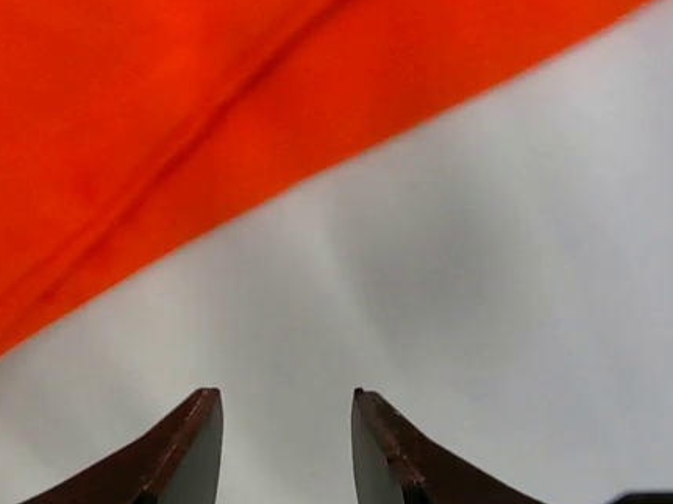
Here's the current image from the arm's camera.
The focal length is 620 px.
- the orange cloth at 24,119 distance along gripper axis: 9.9 cm
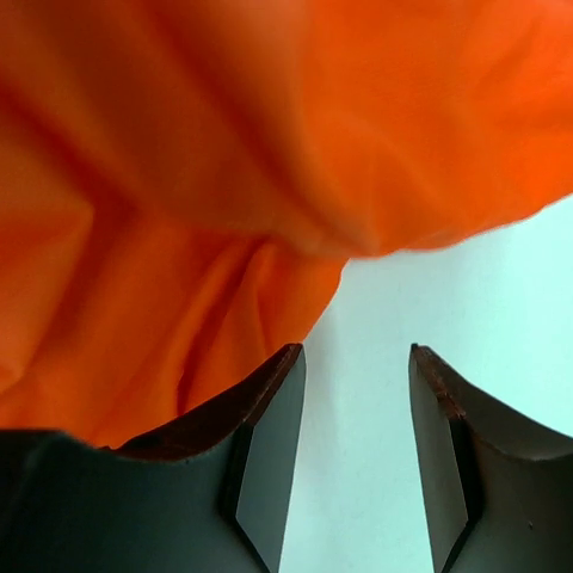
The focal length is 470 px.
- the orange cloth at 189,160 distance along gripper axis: 6.0 cm
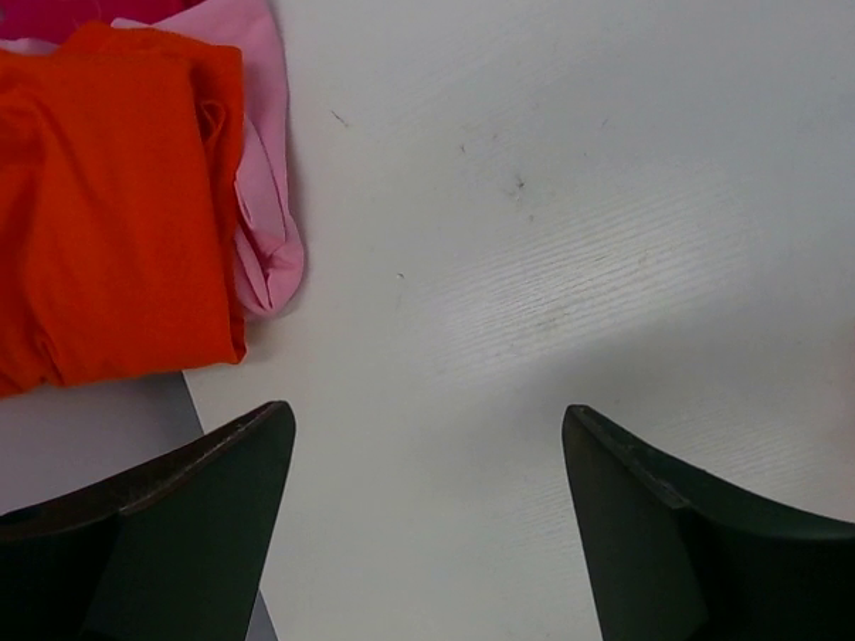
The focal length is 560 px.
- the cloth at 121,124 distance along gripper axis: 21.5 cm
